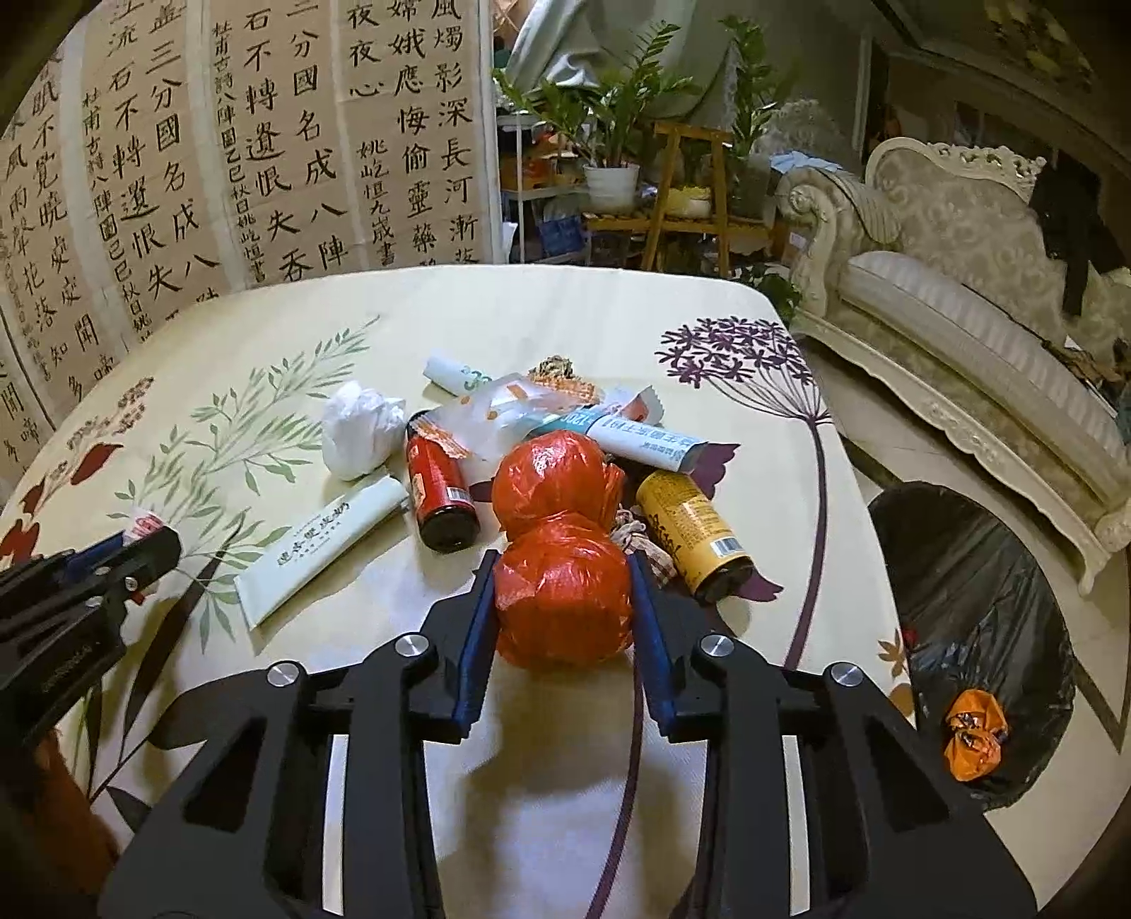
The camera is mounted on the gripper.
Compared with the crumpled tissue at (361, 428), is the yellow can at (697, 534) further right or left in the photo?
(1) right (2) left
1
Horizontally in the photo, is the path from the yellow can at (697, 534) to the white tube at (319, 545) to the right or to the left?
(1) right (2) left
2
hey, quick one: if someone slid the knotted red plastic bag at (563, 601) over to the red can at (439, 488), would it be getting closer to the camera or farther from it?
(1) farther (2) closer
1
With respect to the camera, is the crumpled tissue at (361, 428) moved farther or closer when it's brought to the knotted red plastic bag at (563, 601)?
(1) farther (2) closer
2
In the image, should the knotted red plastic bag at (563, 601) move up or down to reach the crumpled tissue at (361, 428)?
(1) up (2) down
1
